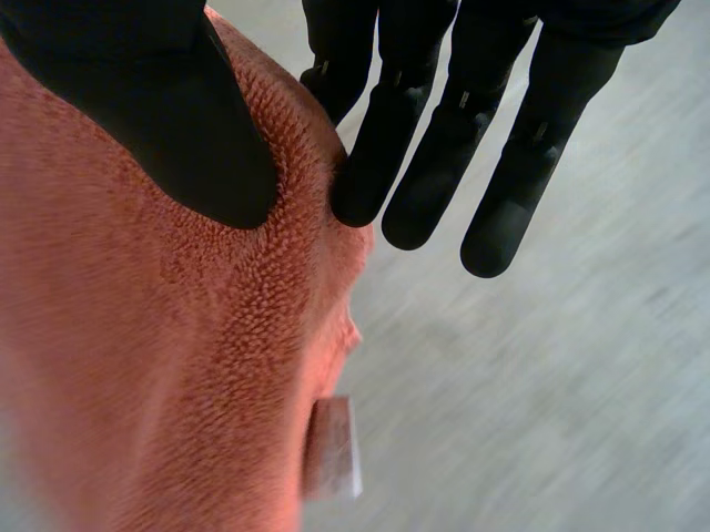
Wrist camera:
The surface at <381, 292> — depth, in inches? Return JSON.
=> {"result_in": 22.0}
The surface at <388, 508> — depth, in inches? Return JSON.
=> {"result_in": 18.7}
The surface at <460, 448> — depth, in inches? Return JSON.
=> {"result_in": 19.8}
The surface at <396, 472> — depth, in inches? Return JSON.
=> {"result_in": 19.2}
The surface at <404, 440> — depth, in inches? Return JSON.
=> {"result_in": 19.7}
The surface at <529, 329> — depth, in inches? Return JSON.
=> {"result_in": 20.5}
